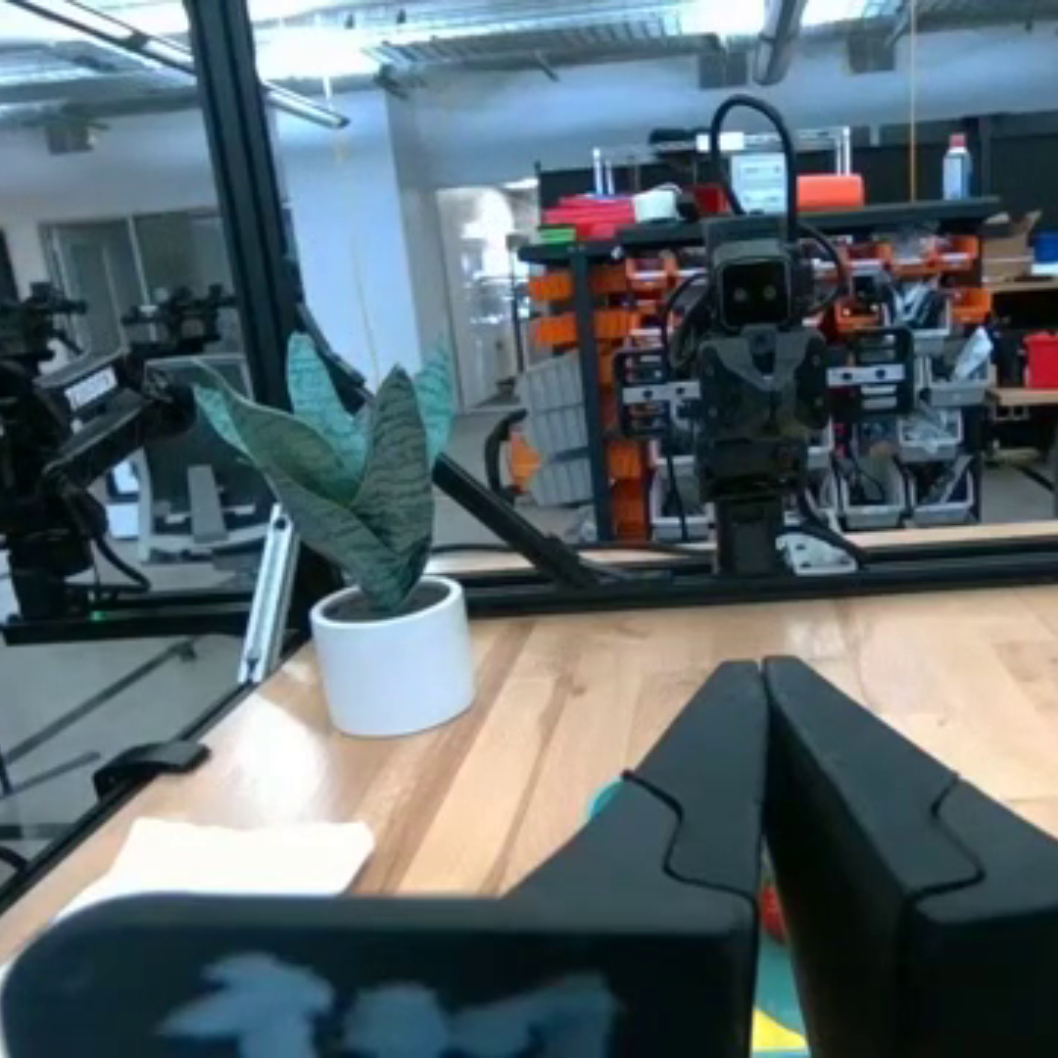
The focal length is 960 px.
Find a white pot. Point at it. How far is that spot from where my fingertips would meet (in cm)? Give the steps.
Where the fingertips would meet: pixel (755, 698), depth ≈ 10.9 cm
White pot: pixel (395, 659), depth ≈ 56.6 cm
Forward = object depth − fingertip depth = 56.6 − 10.9 = 45.7 cm
Right of the fingertips ≈ -16.9 cm
Down from the fingertips ≈ 5.5 cm
Straight-line distance = √(forward² + right² + down²) = √(45.7² + (-16.9)² + 5.5²) = 49.0 cm
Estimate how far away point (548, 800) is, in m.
0.49
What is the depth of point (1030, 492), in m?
3.47
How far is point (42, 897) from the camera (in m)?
0.44
